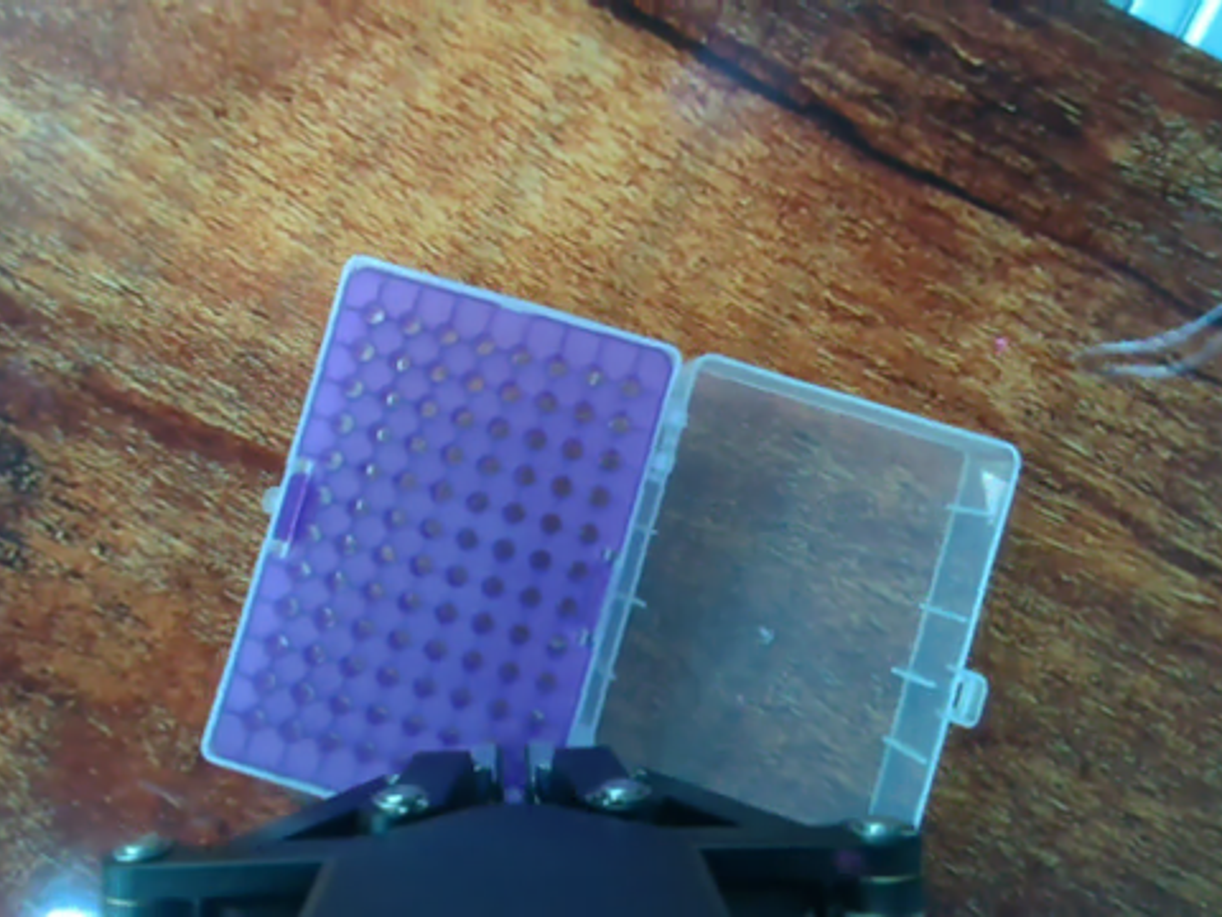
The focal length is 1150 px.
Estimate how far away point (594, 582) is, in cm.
26.5
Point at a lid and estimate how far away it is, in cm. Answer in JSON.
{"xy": [793, 686], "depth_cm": 30.5}
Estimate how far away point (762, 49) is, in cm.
31.3
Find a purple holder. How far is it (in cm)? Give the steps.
Pixel: (418, 632)
Endpoints: (277, 505), (603, 603)
Apparent size = √((603 - 277)² + (603 - 505)²) = 340 px
True size ≈ 8.0 cm
Distance from the camera = focal length · true size / apparent size = 1150 · 8.0 / 340 = 27.1 cm
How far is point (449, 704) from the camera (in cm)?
26.6
